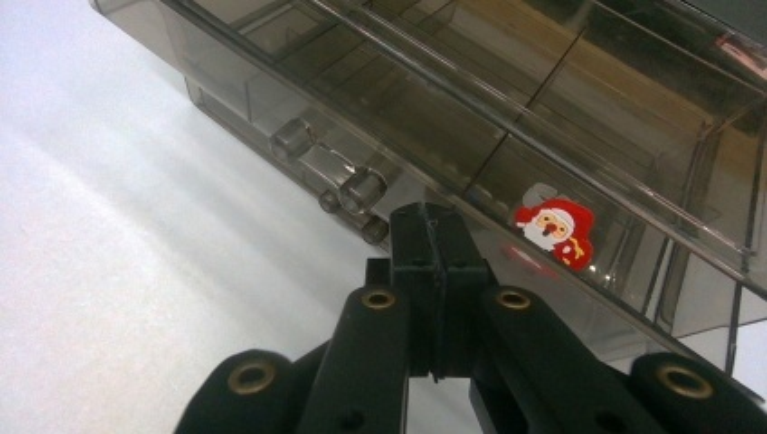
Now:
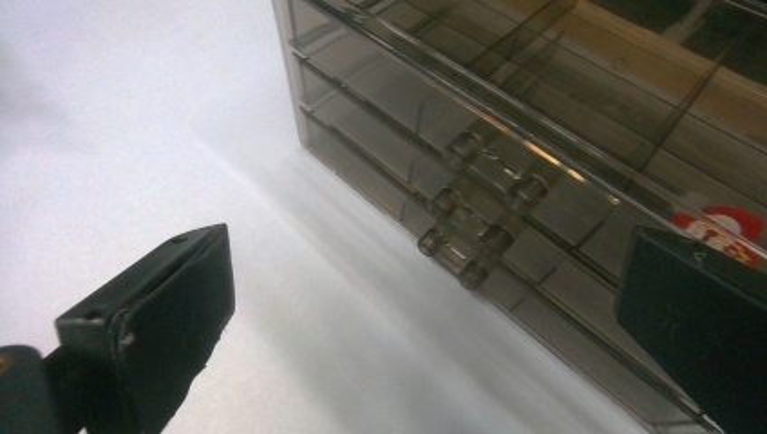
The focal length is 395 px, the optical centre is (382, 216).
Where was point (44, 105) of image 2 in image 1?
out of view
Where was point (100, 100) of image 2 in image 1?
out of view
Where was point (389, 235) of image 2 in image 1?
[291, 197]
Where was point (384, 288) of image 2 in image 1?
[286, 250]
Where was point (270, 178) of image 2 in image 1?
[154, 137]
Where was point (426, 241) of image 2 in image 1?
[328, 198]
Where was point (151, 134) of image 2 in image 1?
out of view
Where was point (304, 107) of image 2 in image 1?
[190, 56]
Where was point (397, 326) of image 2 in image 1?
[300, 287]
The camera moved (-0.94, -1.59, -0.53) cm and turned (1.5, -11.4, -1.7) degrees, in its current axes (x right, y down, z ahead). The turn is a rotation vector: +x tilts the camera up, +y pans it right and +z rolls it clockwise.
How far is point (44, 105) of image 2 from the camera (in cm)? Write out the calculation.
Same point in image 1: out of view, so can't triangulate
Depth by eye ≈ 25.2 cm
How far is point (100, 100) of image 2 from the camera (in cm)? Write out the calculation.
Same point in image 1: out of view, so can't triangulate
Depth by eye ≈ 25.6 cm
